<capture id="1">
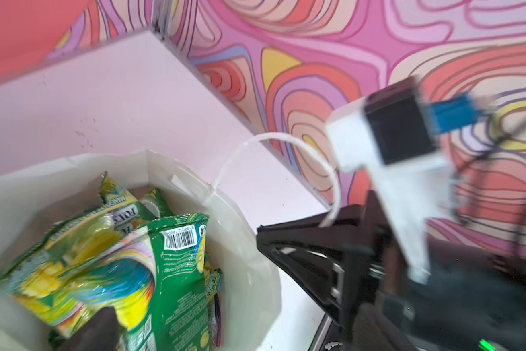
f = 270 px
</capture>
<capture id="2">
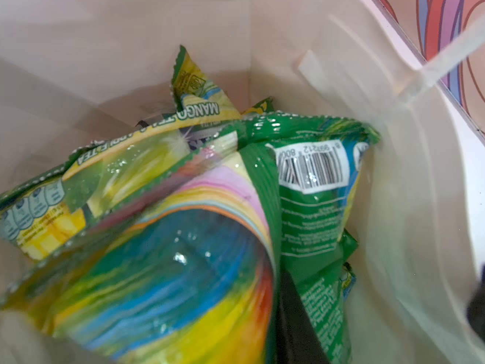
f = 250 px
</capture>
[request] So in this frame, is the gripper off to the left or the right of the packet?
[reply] right
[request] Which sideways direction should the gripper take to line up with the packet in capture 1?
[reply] left
